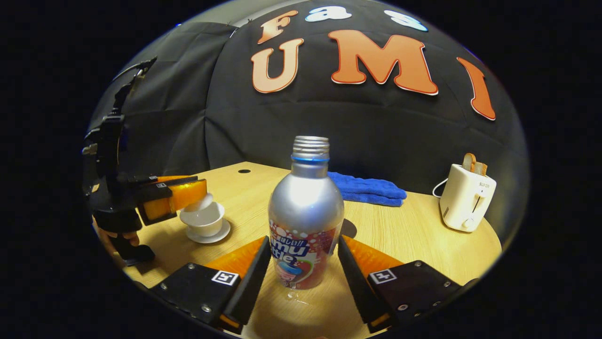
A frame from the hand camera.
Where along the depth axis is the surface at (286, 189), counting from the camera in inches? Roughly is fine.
I'd estimate 4 inches.
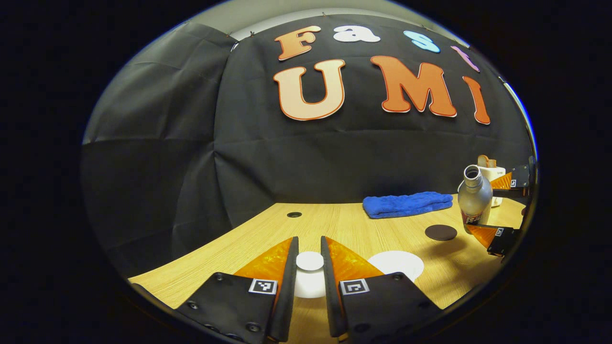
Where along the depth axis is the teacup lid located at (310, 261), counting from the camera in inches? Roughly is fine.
I'd estimate 4 inches.
